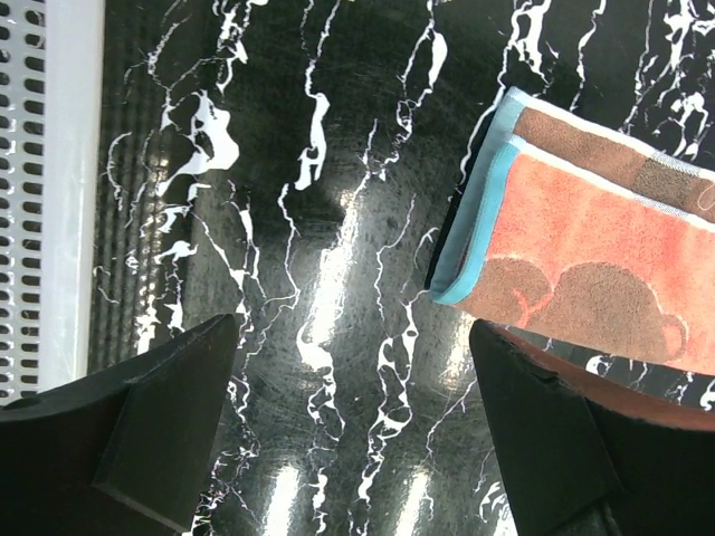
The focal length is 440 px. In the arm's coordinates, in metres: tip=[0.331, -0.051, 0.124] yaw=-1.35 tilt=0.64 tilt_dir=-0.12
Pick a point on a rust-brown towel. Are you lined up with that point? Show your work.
Rust-brown towel: pixel (572, 257)
Spot straight below the gripper: (309, 254)
Gap right in the image: about 0.165 m
Gap up in the image: about -0.005 m
Image right, in the arm's axes = (cos(yaw), sin(yaw)) = (cos(-1.35), sin(-1.35)) = (0.219, -0.976)
Image up, in the arm's axes = (-sin(yaw), cos(yaw)) = (0.976, 0.219)
Move = gap right * image right + gap up * image up = 0.165 * (0.219, -0.976) + (-0.005) * (0.976, 0.219) = (0.031, -0.162) m
Target = tip + move = (0.331, -0.051) + (0.031, -0.162) = (0.362, -0.213) m
Distance to move = sqrt(0.031^2 + (-0.162)^2) = 0.165 m
Lined up (within 0.02 m)? 0.165 >= 0.02, so no
